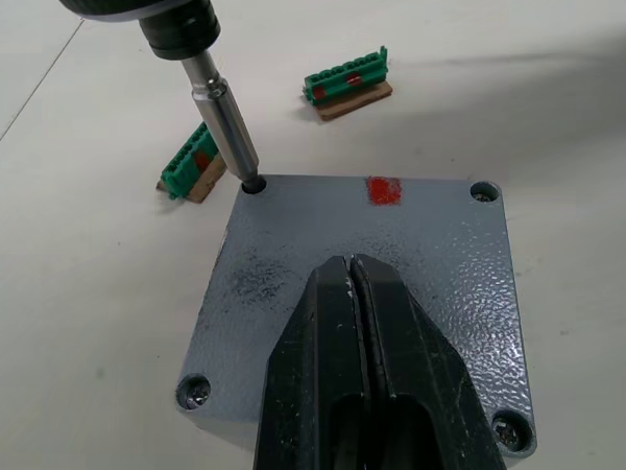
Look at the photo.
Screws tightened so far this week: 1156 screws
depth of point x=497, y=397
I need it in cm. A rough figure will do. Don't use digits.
nine centimetres
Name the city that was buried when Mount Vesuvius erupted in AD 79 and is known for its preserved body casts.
Pompeii
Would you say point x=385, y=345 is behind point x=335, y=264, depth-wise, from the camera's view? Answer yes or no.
no
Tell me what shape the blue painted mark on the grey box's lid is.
The painted mark on the lid is red rather than blue, and it is roughly square.
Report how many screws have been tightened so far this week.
1156 screws
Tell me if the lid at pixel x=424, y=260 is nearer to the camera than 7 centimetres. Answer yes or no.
no
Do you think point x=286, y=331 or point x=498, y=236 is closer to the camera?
point x=286, y=331
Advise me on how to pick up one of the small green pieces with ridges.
Grip it gently across its narrow sides and lift straight up, so the ridged plastic isn't crushed.
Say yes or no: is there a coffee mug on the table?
No, there's no mug.
